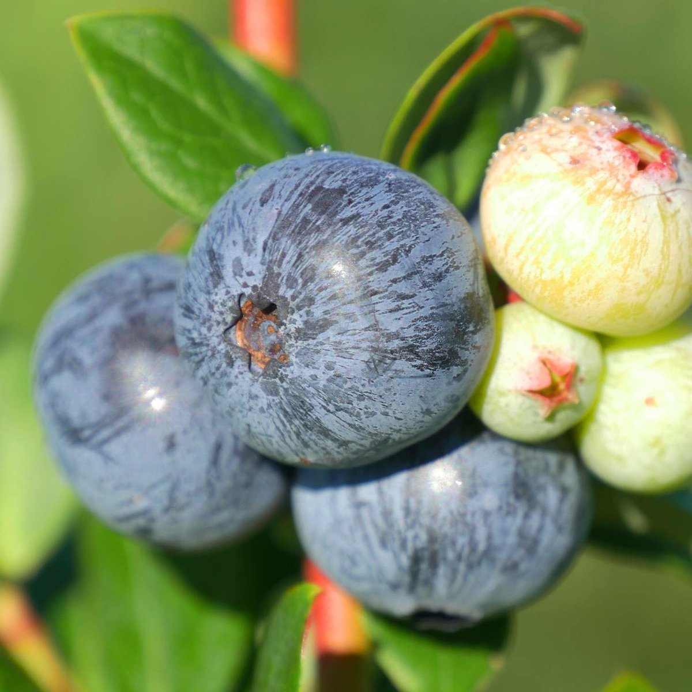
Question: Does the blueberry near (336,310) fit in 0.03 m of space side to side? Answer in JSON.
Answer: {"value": true}

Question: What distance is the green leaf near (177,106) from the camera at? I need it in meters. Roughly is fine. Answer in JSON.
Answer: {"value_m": 0.08}

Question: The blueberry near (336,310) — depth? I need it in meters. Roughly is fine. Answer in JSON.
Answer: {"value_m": 0.07}

